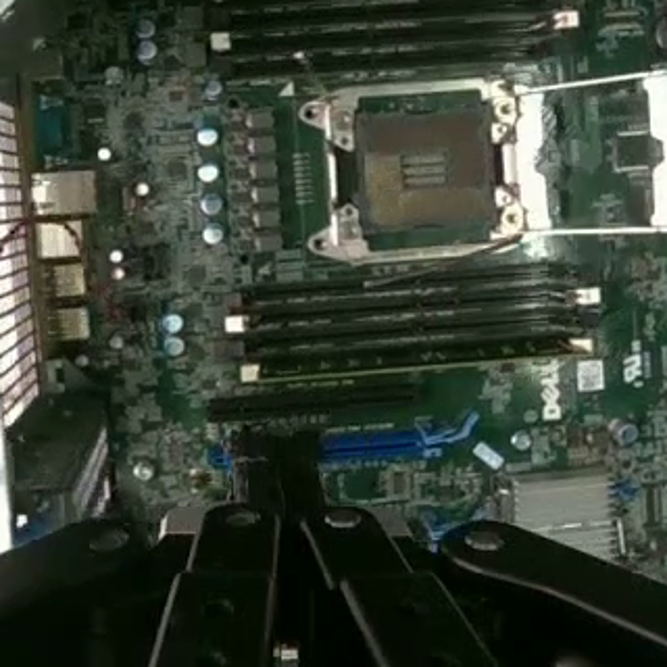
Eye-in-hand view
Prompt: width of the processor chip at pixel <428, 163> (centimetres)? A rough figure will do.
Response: 6

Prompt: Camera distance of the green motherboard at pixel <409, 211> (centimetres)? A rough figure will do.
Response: 35

